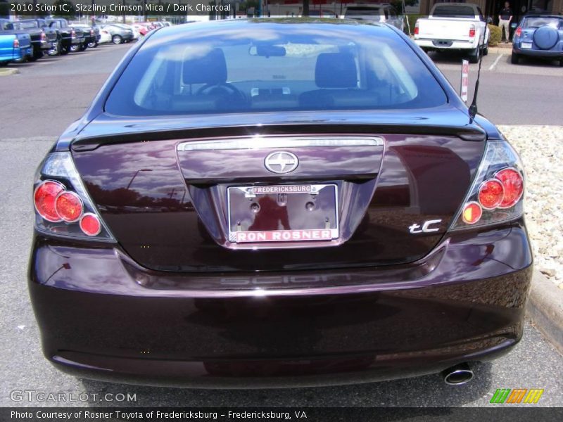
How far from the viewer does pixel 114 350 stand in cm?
235

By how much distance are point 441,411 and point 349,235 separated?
1.04 metres

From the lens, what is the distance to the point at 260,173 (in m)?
2.28

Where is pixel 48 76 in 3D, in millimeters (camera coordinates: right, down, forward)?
(-6475, -3741, 17875)

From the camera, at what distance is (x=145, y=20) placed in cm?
6469

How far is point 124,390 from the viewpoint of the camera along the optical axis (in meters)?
2.96

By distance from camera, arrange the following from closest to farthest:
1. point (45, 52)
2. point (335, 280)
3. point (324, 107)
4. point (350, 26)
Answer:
point (335, 280), point (324, 107), point (350, 26), point (45, 52)

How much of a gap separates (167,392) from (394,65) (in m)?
1.96

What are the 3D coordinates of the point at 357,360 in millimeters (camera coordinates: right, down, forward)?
(276, 542, 2332)

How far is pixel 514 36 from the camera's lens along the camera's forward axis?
65.9ft

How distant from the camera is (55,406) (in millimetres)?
2865

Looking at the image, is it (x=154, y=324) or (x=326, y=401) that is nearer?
(x=154, y=324)

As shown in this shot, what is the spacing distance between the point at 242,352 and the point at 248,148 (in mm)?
730

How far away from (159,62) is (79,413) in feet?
5.75

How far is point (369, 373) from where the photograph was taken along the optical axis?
7.73 ft

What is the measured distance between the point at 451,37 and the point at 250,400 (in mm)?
18012

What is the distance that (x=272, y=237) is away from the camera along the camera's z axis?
232 cm

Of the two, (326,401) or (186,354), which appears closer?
(186,354)

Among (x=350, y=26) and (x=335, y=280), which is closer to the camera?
(x=335, y=280)

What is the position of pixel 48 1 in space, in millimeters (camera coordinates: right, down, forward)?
(-21173, -19123, 58625)

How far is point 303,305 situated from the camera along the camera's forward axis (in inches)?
88.9

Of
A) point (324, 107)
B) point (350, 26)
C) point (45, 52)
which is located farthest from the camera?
point (45, 52)

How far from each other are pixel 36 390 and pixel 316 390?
1.30 m
